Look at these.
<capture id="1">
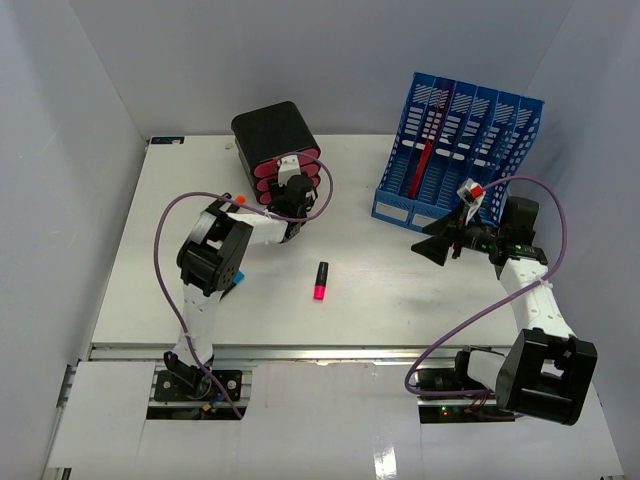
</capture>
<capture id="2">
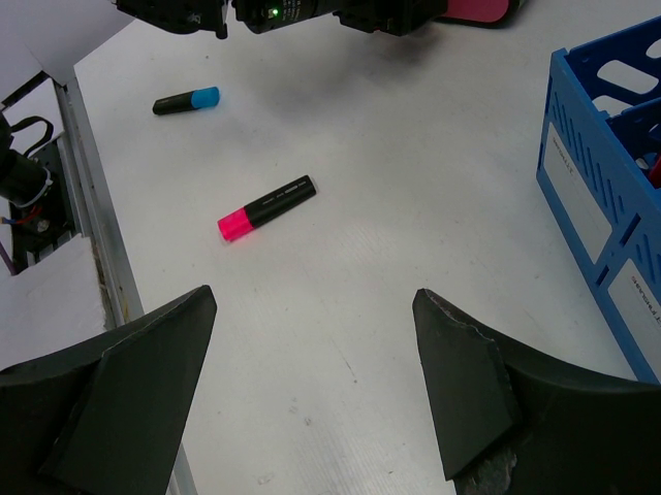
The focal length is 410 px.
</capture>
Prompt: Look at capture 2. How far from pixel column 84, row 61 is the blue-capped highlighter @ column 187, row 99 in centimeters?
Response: 35.7 centimetres

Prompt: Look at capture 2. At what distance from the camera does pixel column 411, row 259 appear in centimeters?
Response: 34.1 centimetres

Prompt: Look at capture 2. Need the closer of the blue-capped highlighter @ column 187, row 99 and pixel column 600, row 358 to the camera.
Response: pixel column 600, row 358

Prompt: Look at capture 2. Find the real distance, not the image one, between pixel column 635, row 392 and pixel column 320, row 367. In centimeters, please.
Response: 29.7 centimetres

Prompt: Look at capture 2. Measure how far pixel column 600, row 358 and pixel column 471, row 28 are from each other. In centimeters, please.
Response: 35.7 centimetres

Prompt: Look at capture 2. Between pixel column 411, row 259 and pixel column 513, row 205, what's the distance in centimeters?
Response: 9.4 centimetres

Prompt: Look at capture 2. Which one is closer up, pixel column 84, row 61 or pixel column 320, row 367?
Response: pixel column 320, row 367

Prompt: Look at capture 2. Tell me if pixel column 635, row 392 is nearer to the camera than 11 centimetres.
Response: yep

